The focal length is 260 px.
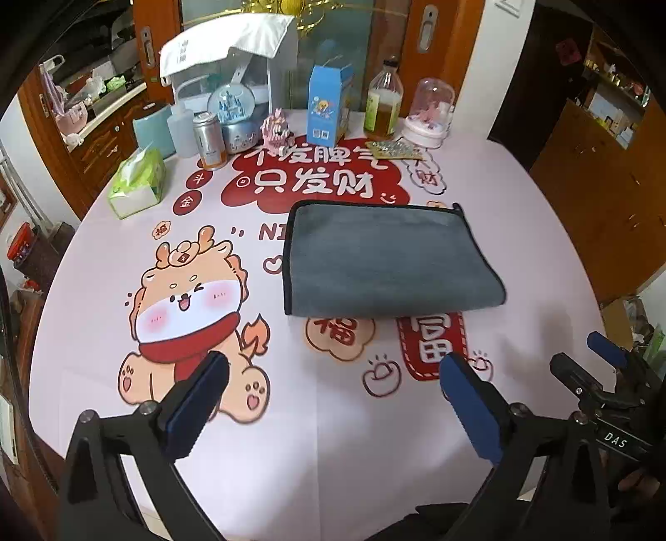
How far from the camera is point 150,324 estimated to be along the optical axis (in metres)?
0.270

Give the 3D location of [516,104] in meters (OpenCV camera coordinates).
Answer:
(2.194, -2.110, 1.862)

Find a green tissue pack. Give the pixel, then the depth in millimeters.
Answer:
(137, 183), 330 millimeters

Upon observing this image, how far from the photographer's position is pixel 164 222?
0.356 meters

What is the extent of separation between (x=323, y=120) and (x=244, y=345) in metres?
0.427

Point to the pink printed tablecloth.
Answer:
(520, 217)

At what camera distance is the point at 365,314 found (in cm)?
28.2

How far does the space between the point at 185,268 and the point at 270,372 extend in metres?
0.189

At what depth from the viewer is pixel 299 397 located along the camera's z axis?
24.8 centimetres

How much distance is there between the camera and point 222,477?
0.193 meters

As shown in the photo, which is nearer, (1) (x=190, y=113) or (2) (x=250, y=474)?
(2) (x=250, y=474)

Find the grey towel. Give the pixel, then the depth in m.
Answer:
(387, 260), 0.329 m

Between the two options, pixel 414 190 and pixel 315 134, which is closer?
pixel 414 190

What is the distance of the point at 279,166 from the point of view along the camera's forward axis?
1.438 feet

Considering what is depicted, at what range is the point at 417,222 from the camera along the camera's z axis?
37.3 cm

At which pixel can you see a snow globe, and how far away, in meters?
(231, 112), 0.396 meters

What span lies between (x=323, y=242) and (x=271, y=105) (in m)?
0.397

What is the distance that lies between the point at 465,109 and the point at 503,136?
278.0cm

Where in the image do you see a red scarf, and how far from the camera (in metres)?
[189, 348], 0.262 metres

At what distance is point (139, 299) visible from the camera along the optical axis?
286mm

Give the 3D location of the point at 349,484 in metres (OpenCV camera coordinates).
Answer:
(0.018, 0.207, 0.202)

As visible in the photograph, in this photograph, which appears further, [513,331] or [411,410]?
[513,331]
